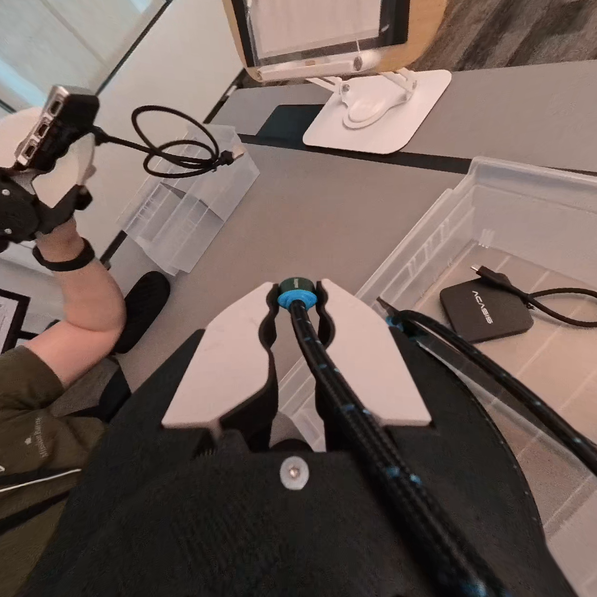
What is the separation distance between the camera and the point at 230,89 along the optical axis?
2.652m

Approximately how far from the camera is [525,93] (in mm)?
323

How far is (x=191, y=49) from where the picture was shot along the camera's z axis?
235.1cm

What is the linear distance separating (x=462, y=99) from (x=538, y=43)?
4.818ft

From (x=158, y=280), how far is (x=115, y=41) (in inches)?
111.87

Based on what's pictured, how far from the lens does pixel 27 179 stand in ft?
0.914

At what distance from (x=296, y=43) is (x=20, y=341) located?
1.208 m

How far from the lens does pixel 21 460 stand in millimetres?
364

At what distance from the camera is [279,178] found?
1.654 feet

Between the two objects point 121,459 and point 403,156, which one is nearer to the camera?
point 121,459

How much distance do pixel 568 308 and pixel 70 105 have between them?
49.1 centimetres

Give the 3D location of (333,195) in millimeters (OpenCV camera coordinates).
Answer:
(58, -172, 417)

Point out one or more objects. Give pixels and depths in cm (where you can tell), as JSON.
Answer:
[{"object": "HDMI cable plug", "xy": [296, 288]}, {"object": "black drive", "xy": [484, 318], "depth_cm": 24.1}, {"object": "clear bin", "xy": [484, 206]}, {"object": "grey table", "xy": [323, 210], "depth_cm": 41.5}, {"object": "HDMI switch", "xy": [55, 127], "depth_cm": 23.5}, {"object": "clear organiser", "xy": [193, 206]}]

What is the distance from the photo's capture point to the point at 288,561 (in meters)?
0.040

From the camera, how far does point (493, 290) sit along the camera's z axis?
246mm

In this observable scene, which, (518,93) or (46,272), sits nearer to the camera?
(518,93)

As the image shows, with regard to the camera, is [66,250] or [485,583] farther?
[66,250]

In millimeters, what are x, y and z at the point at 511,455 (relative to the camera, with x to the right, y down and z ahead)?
(172, 127, 203)
